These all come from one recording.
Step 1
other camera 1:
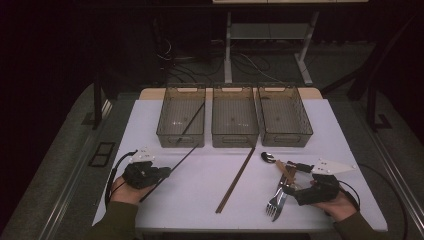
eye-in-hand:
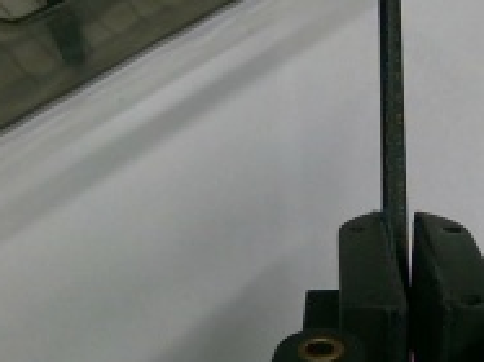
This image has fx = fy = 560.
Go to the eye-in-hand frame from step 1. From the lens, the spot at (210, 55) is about 7.8 inches away.
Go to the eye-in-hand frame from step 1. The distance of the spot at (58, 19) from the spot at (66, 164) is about 1.6 inches.
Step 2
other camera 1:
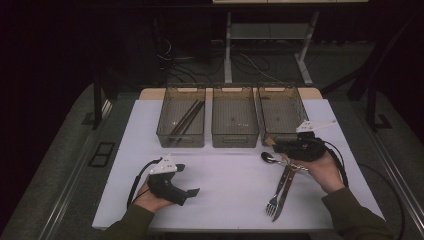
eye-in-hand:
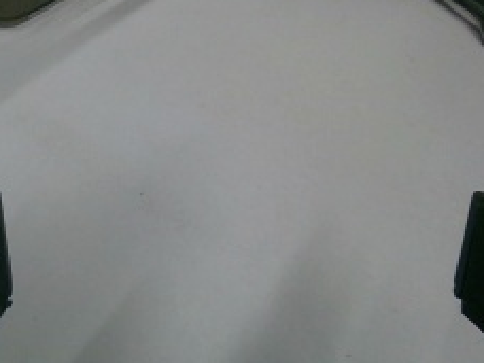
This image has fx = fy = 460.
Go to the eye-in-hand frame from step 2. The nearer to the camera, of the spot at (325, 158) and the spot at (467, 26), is the spot at (325, 158).
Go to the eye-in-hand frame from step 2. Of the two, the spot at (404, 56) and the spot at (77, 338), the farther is the spot at (404, 56).
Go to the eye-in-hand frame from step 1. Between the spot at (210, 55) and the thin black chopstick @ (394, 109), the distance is 4.1 inches.
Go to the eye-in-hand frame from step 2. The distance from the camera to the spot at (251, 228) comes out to 6.2 inches.
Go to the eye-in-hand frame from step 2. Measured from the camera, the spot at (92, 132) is 6.5 inches away.
